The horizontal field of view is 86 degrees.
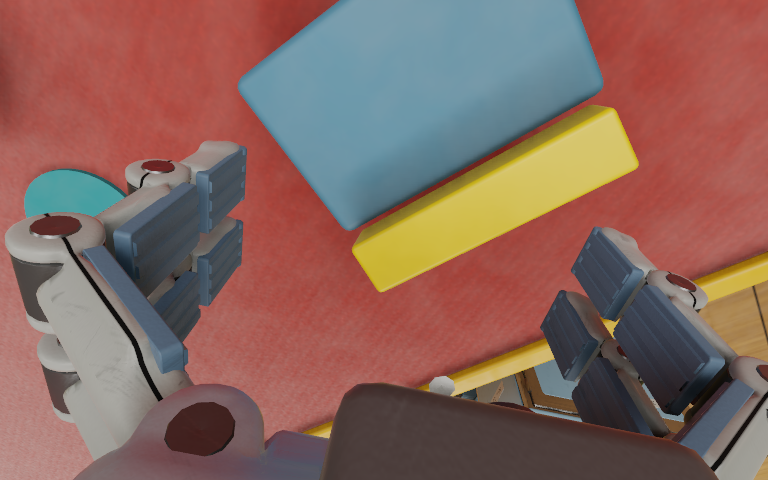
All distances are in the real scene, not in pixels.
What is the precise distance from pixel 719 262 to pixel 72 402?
1.625 ft

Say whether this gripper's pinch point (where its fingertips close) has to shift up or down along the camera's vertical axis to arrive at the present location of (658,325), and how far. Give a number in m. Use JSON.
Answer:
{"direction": "down", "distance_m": 0.020}

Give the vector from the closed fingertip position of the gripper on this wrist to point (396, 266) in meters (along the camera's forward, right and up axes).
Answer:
(0.129, 0.000, -0.016)

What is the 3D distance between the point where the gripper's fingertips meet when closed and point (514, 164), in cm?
12.5

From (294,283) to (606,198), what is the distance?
12.36 inches

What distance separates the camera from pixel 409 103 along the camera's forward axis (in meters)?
0.260

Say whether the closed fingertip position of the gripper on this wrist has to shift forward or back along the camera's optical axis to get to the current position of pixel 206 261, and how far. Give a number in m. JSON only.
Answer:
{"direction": "back", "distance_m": 0.025}

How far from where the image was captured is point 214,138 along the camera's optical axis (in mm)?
361

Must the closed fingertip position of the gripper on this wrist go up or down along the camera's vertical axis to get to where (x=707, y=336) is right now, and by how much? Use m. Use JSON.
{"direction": "down", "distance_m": 0.021}

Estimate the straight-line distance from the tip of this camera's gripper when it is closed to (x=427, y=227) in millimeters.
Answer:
117

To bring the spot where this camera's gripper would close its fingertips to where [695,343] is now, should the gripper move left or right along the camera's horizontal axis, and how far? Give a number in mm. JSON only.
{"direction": "right", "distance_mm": 62}

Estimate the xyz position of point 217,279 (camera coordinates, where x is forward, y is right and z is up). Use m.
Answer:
(0.134, -0.055, -0.013)

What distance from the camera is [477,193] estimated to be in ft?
0.827

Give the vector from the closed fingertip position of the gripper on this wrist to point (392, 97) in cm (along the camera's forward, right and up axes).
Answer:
(10.9, -0.3, 9.2)

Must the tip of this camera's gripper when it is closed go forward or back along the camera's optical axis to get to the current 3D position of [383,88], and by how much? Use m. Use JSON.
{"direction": "forward", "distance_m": 0.107}

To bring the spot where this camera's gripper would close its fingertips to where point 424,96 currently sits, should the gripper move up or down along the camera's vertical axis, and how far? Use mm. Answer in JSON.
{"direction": "up", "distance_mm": 92}

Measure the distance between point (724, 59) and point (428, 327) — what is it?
34.4 centimetres

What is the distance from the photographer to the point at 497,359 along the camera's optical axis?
46.2 centimetres

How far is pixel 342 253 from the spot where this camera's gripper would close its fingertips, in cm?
26.8

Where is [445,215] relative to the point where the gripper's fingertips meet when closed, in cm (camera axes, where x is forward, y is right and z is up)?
(11.1, 3.0, 1.8)
